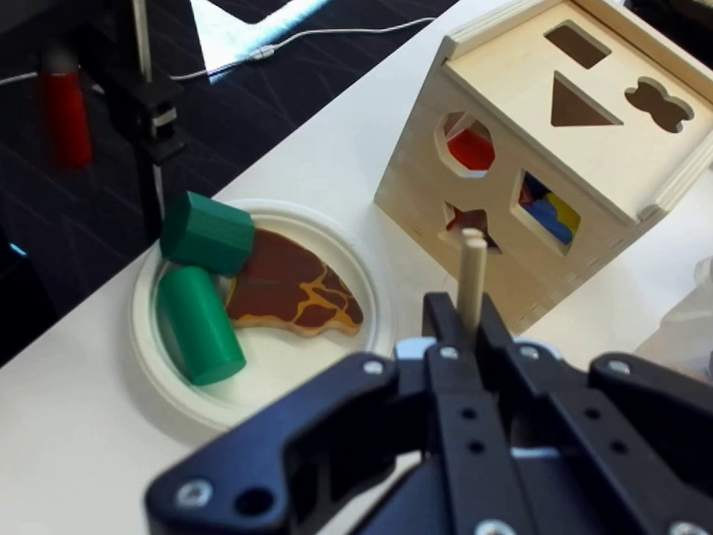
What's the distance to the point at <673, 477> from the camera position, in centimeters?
approximately 7.9 centimeters

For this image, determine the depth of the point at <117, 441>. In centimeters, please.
approximately 27.3 centimeters

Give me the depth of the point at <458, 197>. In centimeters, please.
approximately 34.8 centimeters

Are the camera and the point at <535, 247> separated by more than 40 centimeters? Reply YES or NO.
NO

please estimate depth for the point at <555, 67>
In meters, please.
approximately 0.322 meters

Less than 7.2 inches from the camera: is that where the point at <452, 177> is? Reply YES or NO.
NO

